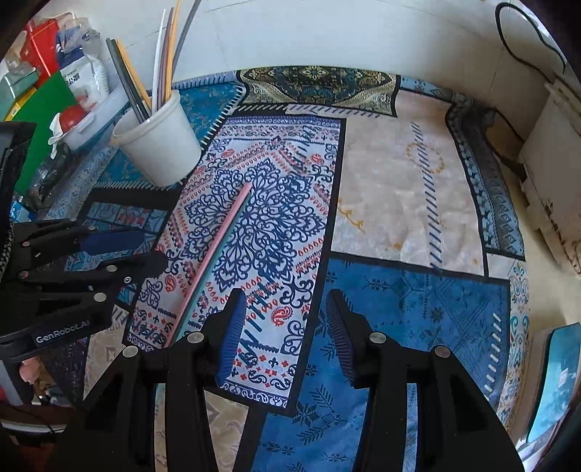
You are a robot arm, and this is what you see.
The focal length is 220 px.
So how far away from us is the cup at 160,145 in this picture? Around 20 centimetres.
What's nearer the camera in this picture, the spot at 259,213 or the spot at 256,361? Closer: the spot at 256,361
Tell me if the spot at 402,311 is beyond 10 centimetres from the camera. yep
